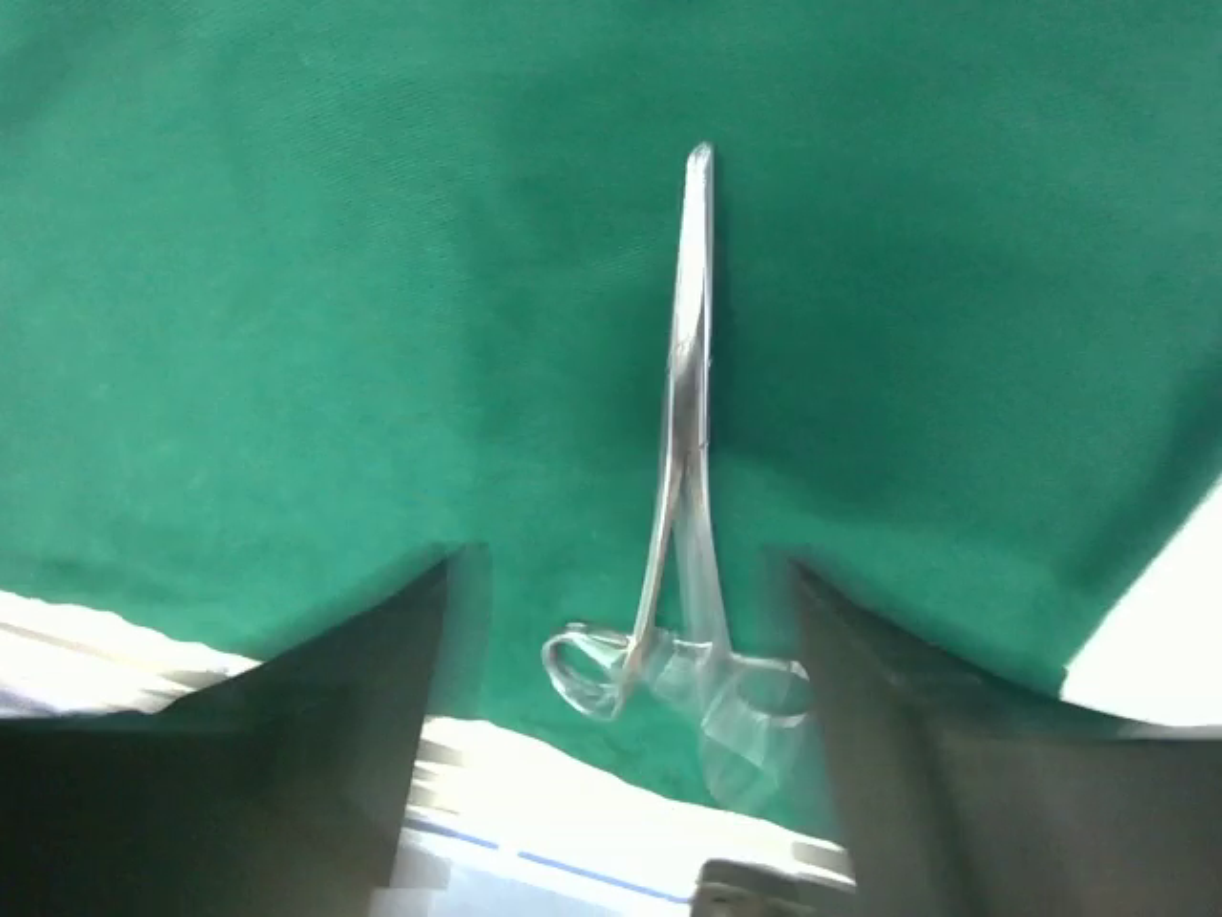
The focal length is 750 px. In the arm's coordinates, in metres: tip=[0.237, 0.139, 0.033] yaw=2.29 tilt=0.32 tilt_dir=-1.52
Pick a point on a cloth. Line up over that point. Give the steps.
Cloth: pixel (337, 256)
Spot straight below the gripper: (648, 483)
Gap right in the image ≈ -0.065 m
Gap up in the image ≈ 0.047 m
Image right, in the arm's axes = (cos(yaw), sin(yaw)) = (cos(2.29), sin(2.29)) = (-0.659, 0.752)
Image up, in the arm's axes = (-sin(yaw), cos(yaw)) = (-0.752, -0.659)
Move = gap right × image right + gap up × image up = -0.065 × (-0.659, 0.752) + 0.047 × (-0.752, -0.659) = (0.007, -0.080) m
Target = tip + move = (0.237, 0.139) + (0.007, -0.080) = (0.244, 0.059) m
Distance to move = √(0.007² + (-0.080)²) = 0.080 m
Lined up already (within 0.02 m)? 0.080 ≥ 0.02, so no
